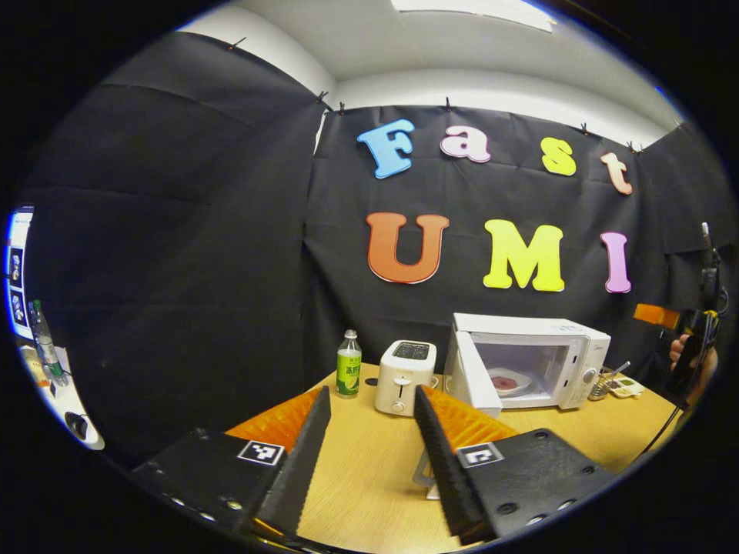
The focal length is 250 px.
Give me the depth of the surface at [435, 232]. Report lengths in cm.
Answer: approx. 89 cm
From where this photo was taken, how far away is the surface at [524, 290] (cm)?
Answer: approx. 79 cm
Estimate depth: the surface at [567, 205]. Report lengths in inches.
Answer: approx. 30 in
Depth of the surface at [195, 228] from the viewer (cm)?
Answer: approx. 59 cm
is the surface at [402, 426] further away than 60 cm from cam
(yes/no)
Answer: no
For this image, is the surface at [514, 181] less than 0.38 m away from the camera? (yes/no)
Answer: no
